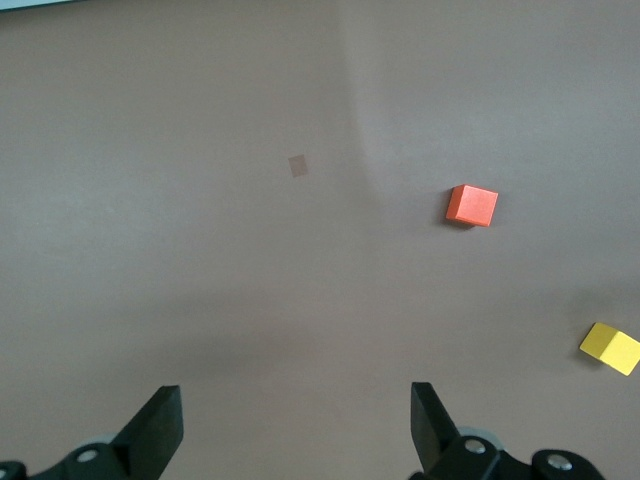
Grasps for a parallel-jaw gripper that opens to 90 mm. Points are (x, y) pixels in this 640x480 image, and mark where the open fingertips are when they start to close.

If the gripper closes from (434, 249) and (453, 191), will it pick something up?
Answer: No

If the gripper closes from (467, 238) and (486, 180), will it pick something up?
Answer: Yes

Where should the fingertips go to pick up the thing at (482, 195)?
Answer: [[455, 229], [483, 184]]

